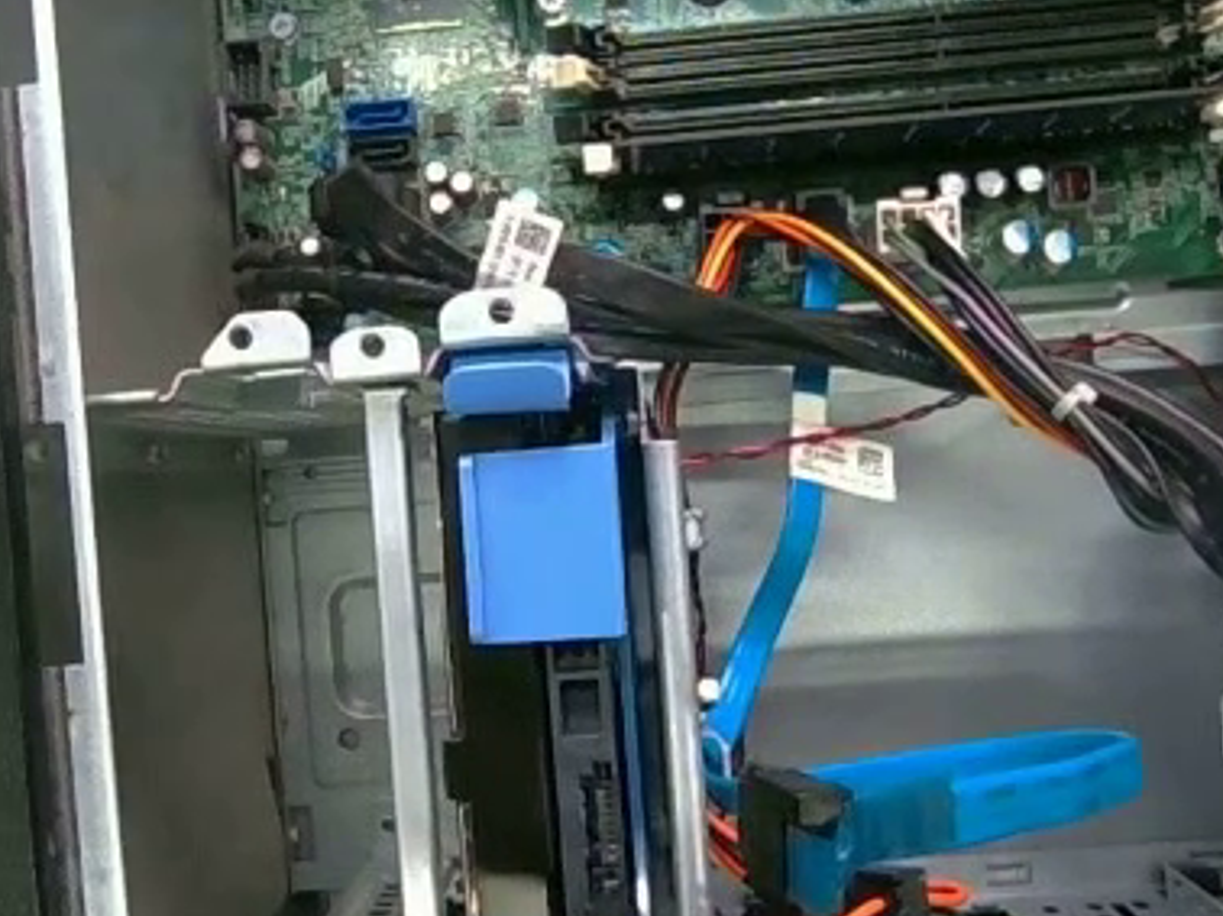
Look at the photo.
* **the blue block at 541,542 - width:** 22 millimeters.
* **the blue block at 541,542 camera range:** 174 millimeters.
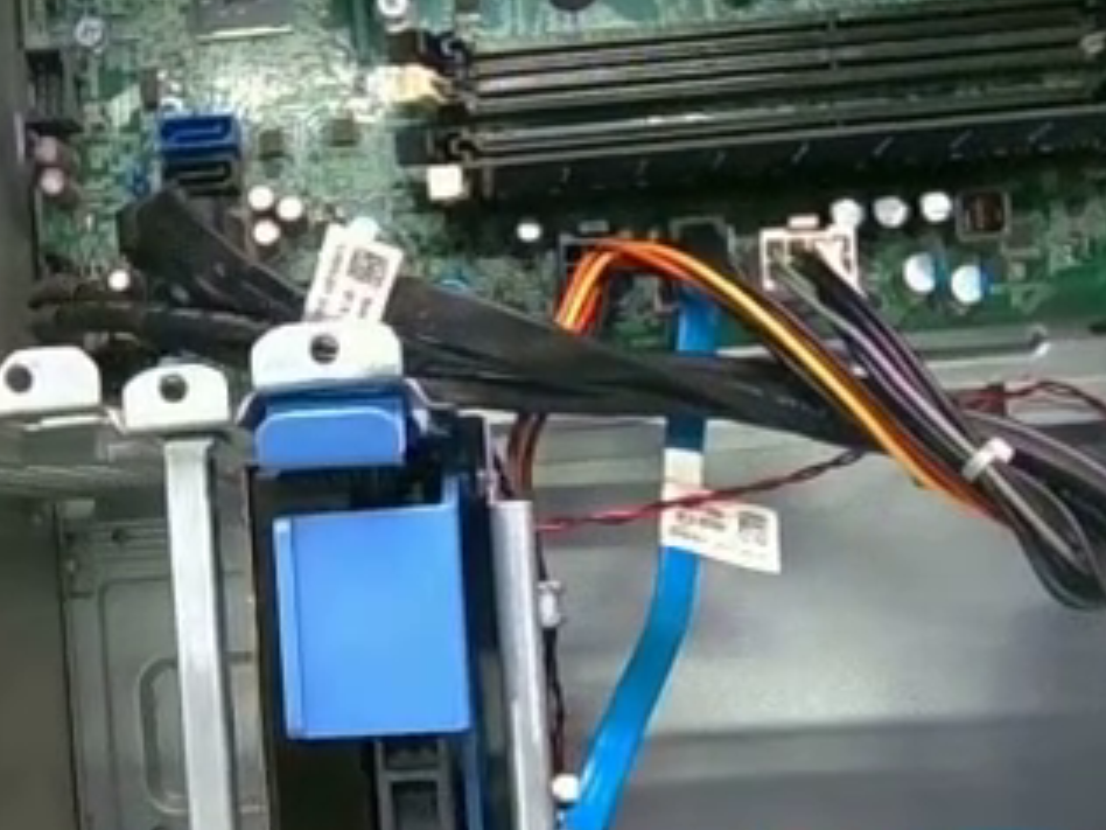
* **the blue block at 372,614 camera range:** 160 millimeters.
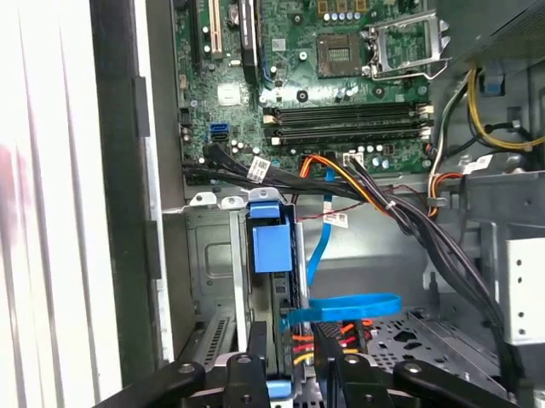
* **the blue block at 271,240 camera range:** 191 millimeters.
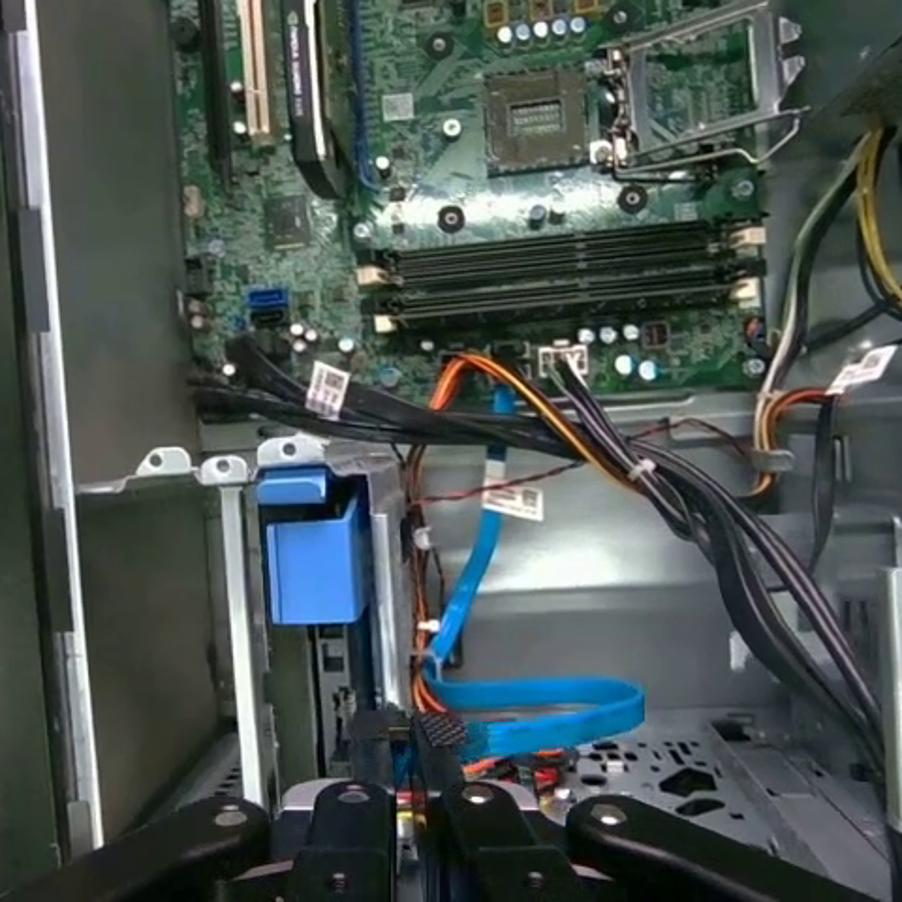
* **the blue block at 318,562 camera range:** 190 millimeters.
